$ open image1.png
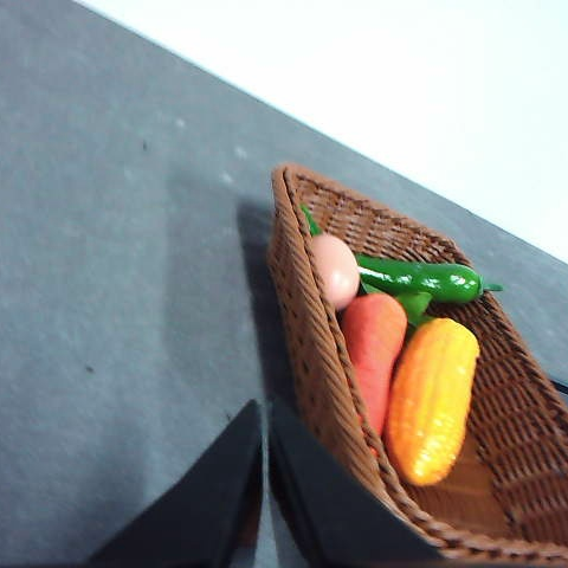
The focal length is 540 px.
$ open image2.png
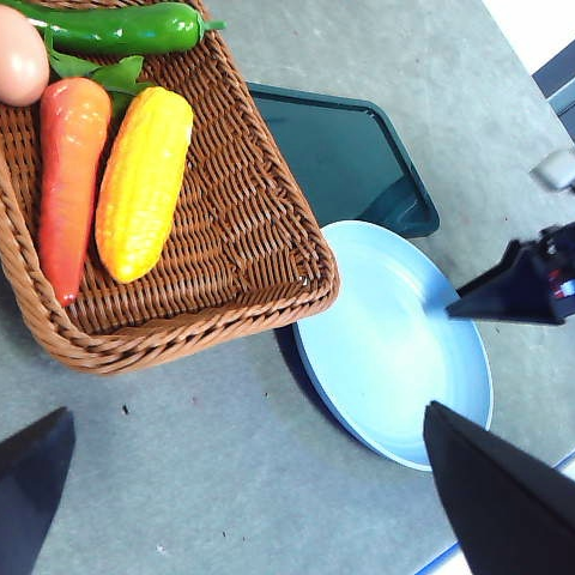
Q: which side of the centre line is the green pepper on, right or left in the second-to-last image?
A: right
